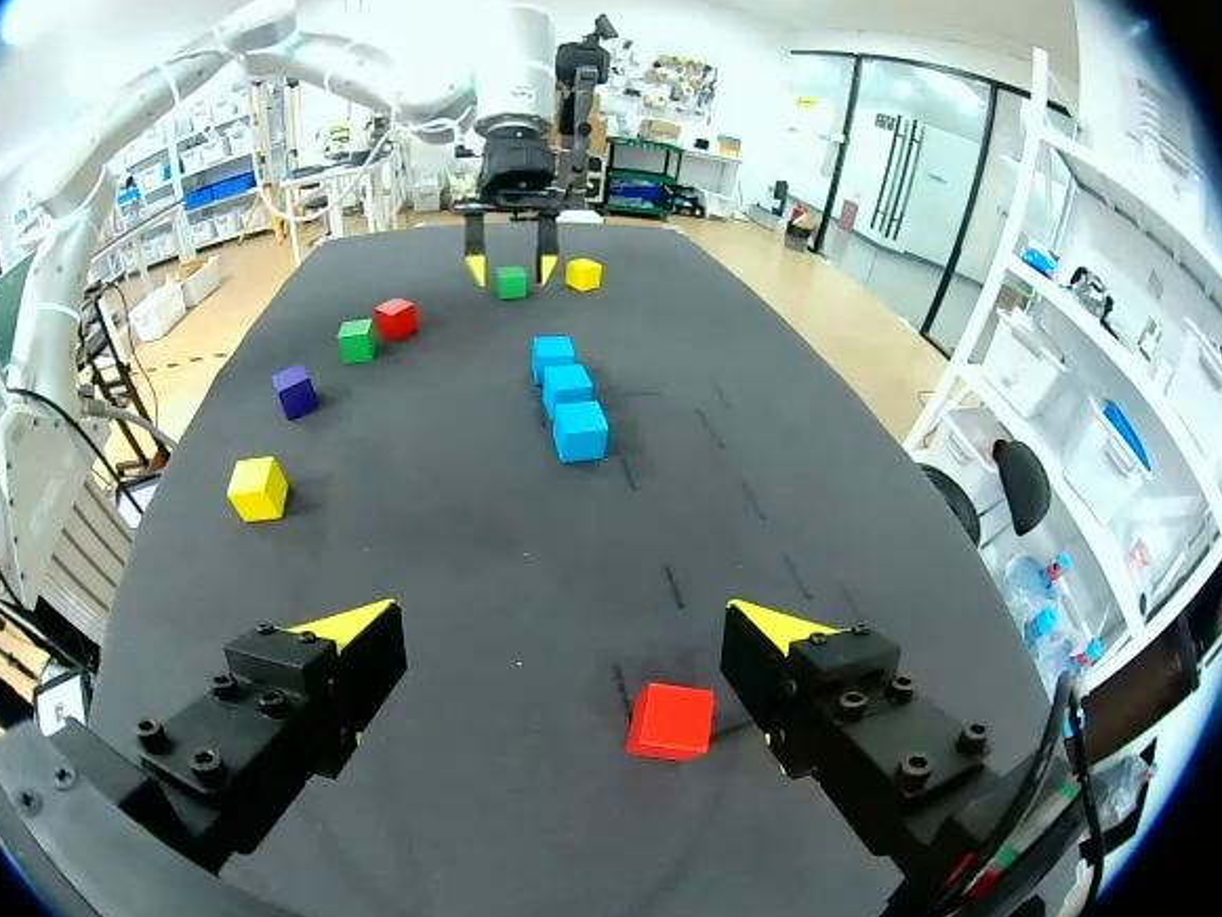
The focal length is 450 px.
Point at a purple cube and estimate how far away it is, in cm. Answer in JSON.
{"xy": [297, 394], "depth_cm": 30.3}
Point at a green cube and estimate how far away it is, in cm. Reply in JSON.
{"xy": [358, 339], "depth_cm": 35.9}
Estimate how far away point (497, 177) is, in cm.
38.9
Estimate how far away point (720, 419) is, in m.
0.359
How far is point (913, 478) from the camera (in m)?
0.329
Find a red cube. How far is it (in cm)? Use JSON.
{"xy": [671, 718], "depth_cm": 16.0}
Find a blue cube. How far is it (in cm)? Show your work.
Pixel: (577, 423)
Opposite edges: (581, 402), (581, 461)
Size in pixels = 461 - 402 = 59 px
Actual size ≈ 4.0 cm
Depth = focal length * actual size / size in pixels = 450 * 4.0 / 59 = 30.5 cm
